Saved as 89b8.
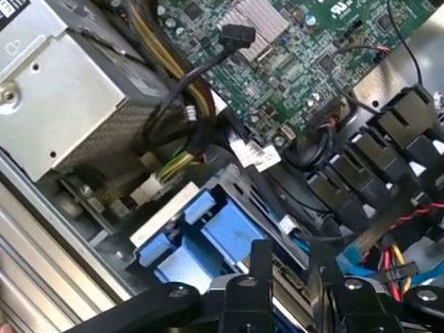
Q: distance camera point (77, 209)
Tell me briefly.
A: Point (77, 209) sits about 22.9 centimeters away.
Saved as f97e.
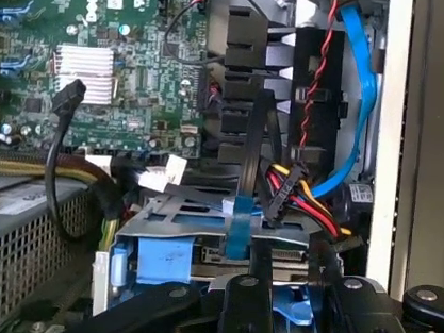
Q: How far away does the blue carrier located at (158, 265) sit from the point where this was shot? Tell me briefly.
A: I'd say 21.5 centimeters.
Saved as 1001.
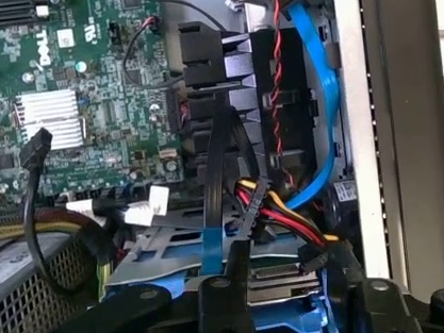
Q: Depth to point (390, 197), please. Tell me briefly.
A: It's about 18.1 centimeters away.
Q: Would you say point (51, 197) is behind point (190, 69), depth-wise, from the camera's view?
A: Yes.
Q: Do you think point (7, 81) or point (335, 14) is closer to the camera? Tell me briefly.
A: I'd say point (335, 14).
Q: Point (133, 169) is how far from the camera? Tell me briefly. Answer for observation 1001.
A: Looks like 34.0 centimeters.
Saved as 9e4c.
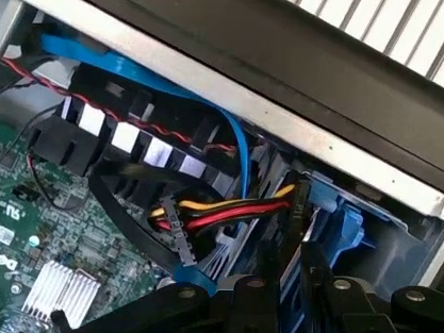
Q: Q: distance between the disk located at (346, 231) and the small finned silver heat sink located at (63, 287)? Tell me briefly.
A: I get 23.0 centimeters.
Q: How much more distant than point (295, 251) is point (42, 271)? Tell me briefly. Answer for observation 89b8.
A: It's 15.8 centimeters deeper.
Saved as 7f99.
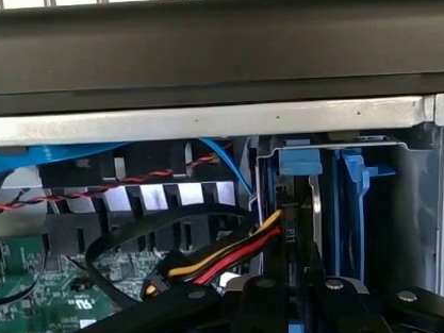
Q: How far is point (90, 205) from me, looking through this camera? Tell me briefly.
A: Depth: 24.0 centimeters.
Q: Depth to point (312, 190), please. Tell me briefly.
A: The camera is 16.7 centimeters from point (312, 190).
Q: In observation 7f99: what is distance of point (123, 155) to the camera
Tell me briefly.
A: 22.0 centimeters or so.
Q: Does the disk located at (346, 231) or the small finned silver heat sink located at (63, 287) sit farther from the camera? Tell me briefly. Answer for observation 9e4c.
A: The small finned silver heat sink.
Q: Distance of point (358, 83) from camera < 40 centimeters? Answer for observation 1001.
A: Yes.
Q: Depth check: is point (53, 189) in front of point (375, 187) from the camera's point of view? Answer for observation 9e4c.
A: No.
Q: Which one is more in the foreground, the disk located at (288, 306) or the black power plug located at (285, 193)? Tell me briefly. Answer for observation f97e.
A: Pretty sure it's the black power plug.
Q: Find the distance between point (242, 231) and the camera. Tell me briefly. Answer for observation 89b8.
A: It's about 21.7 centimeters away.
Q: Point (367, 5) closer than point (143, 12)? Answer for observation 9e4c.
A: No.
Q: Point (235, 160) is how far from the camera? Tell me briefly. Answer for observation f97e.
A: 26.9 centimeters, roughly.
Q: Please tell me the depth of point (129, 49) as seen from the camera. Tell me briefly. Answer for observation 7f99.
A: Its depth is about 14.3 centimeters.
